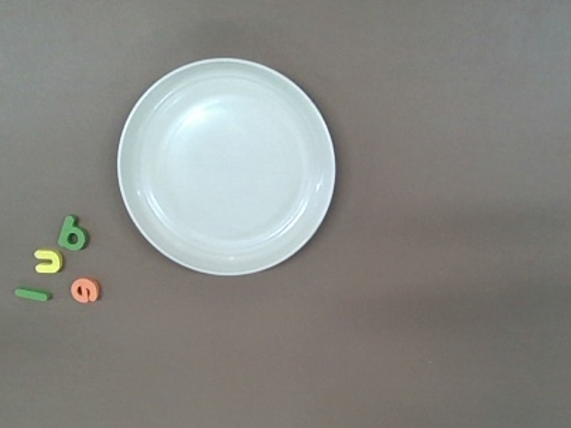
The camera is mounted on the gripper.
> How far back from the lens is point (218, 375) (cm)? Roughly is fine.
57 centimetres
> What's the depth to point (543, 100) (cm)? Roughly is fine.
52 centimetres
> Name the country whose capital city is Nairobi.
Kenya
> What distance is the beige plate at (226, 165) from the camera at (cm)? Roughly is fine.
52 centimetres
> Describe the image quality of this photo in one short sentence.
The photo is low in resolution and slightly soft, but the objects are still easy to make out.
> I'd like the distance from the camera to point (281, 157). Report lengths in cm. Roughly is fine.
52 centimetres
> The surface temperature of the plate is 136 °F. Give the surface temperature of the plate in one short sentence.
The plate's surface temperature is 136 °F.
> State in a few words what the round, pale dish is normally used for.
Serving or eating food
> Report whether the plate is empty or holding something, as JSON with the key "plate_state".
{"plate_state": "empty"}
